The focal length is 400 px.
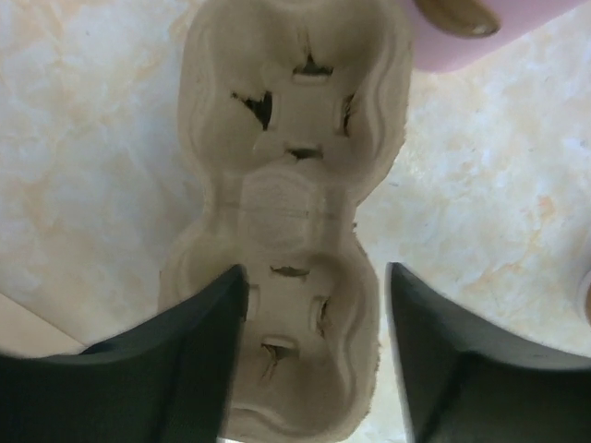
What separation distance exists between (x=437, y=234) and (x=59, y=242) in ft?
0.876

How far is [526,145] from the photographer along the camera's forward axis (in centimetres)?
29.6

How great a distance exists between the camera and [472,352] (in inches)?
2.72

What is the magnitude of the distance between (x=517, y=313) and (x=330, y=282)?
197 millimetres

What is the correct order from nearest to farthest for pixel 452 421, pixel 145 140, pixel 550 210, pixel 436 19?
1. pixel 452 421
2. pixel 436 19
3. pixel 145 140
4. pixel 550 210

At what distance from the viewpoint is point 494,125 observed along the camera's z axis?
29.2cm

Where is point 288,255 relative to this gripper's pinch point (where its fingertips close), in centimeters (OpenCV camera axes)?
(-1.1, -0.4, 3.6)

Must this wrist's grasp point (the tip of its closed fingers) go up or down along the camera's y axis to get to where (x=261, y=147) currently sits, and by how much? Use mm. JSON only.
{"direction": "up", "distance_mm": 61}

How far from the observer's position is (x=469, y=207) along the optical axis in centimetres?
29.7

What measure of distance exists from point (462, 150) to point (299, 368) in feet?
0.642

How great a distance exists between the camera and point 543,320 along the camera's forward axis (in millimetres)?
314

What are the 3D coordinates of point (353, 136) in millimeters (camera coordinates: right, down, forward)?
(29, -43, 201)

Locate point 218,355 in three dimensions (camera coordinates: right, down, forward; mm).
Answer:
(-21, 36, 109)

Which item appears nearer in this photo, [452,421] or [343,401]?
[452,421]

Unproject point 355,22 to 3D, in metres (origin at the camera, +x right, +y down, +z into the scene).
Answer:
(0.028, -0.091, 0.180)

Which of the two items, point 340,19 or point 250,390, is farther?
point 250,390

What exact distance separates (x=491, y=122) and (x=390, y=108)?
16.9 centimetres

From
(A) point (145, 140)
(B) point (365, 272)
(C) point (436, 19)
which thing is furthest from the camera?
(A) point (145, 140)

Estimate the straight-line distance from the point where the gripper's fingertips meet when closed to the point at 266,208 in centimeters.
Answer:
4.4

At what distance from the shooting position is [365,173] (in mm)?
171

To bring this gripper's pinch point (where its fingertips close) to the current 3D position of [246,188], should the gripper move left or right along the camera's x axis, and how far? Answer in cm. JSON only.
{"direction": "left", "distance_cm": 3.0}

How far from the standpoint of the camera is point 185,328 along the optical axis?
0.087 meters

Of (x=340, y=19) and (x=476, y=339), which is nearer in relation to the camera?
(x=476, y=339)

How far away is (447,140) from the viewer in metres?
0.290

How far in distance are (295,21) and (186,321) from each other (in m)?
0.157

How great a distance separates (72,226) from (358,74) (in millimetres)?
211

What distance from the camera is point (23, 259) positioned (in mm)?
274
